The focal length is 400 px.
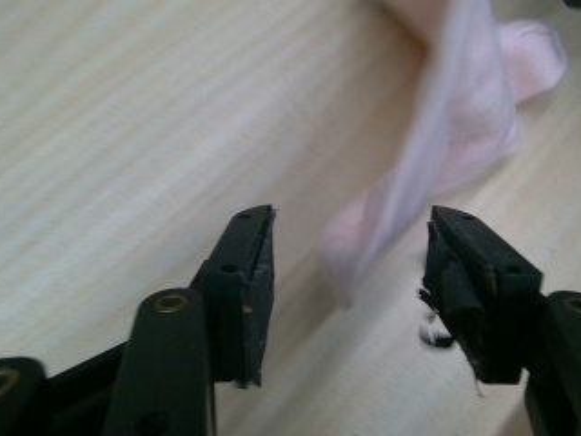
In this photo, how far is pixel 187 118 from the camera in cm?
15.0

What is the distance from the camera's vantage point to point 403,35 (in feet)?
0.552

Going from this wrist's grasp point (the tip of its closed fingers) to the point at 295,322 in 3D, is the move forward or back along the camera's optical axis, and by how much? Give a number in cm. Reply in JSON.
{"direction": "forward", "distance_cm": 2.3}

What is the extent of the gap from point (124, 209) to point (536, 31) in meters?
0.192

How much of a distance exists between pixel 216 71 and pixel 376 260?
0.313ft

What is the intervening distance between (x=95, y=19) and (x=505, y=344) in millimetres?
175

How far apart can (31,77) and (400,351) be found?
0.541ft

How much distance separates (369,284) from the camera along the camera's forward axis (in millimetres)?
141

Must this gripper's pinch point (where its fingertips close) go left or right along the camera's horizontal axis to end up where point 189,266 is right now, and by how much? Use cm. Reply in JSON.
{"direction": "left", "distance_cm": 5.2}

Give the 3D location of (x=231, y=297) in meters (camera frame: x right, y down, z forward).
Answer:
(-0.011, 0.015, 0.073)

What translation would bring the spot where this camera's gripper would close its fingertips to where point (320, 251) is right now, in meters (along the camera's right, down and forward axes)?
(-0.007, 0.005, 0.030)

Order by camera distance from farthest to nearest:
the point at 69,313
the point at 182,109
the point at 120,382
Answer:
the point at 182,109, the point at 69,313, the point at 120,382

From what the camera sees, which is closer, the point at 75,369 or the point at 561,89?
the point at 75,369

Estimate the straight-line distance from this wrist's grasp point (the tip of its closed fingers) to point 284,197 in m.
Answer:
0.042

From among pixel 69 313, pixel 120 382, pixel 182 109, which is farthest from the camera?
pixel 182 109

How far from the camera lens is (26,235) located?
135 millimetres

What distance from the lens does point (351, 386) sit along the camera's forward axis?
0.435 ft

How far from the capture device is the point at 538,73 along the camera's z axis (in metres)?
0.168

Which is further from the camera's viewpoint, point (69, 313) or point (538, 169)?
point (538, 169)

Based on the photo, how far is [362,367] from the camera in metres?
0.134

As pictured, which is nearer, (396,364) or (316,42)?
(396,364)

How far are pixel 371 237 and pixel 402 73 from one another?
0.240ft

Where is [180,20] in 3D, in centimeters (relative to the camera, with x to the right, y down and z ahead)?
(-4.3, -7.8, 16.0)

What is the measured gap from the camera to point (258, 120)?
152 mm

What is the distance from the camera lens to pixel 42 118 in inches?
5.71

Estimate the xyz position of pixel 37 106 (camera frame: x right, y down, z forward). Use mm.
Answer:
(-90, -40, 146)
